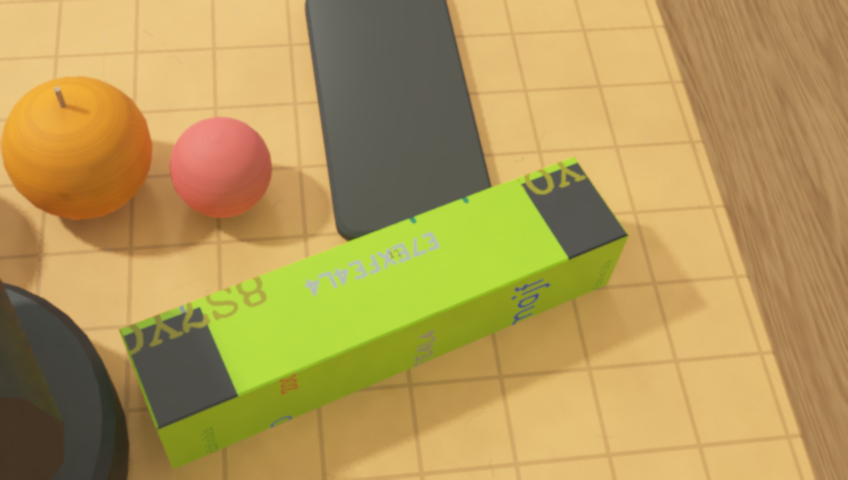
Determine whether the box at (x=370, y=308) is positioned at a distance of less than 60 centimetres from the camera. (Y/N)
Y
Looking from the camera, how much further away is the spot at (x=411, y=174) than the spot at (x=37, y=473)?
16.4 centimetres
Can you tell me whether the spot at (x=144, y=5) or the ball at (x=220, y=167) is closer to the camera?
the ball at (x=220, y=167)
